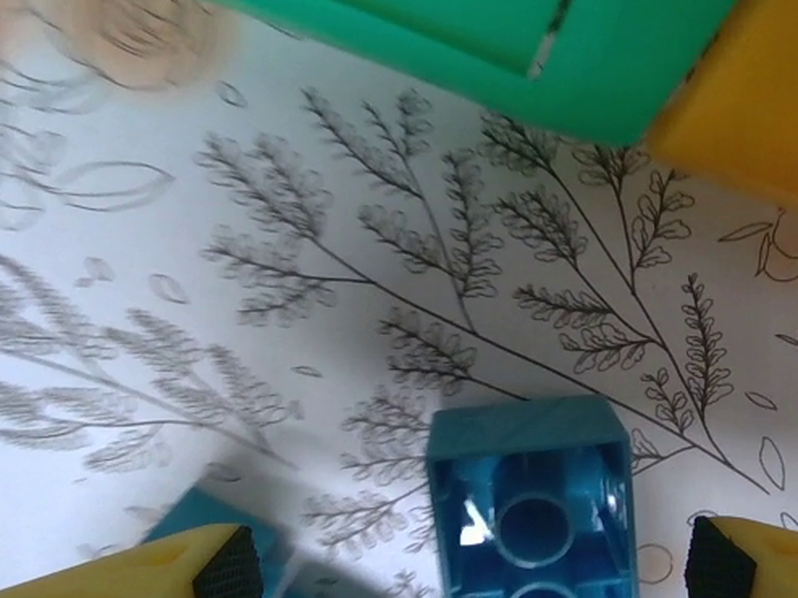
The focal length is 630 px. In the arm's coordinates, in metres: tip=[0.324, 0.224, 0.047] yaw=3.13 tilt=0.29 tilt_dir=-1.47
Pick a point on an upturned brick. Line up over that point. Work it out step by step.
Upturned brick: at (535, 569)
Where the gripper would land: (476, 506)
Gap right in the picture ≈ 0.010 m
Gap up in the picture ≈ -0.010 m
Picture right, in the arm's axes = (cos(yaw), sin(yaw)) = (cos(3.13), sin(3.13)) = (-1.000, 0.012)
Picture up, in the arm's axes = (-sin(yaw), cos(yaw)) = (-0.012, -1.000)
Move = gap right * picture right + gap up * picture up = 0.010 * (-1.000, 0.012) + (-0.010) * (-0.012, -1.000) = (-0.010, 0.010) m
Target = tip + move = (0.324, 0.224) + (-0.010, 0.010) = (0.314, 0.234) m
Distance to move = sqrt((-0.010)^2 + 0.010^2) = 0.014 m
Already lined up (within 0.02 m)? 0.014 < 0.02, so yes
